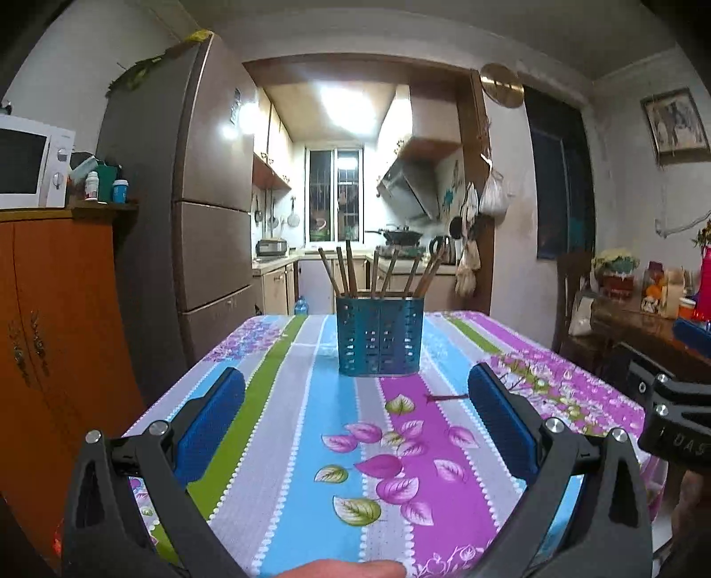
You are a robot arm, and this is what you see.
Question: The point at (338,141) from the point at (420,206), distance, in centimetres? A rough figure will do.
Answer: 178 centimetres

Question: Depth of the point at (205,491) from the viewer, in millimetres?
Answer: 190 millimetres

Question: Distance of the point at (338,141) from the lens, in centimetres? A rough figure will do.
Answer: 328 centimetres

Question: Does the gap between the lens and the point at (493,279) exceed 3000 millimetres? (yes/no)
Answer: no

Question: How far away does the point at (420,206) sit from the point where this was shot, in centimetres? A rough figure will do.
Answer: 234 centimetres

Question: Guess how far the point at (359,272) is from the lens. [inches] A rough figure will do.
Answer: 121 inches

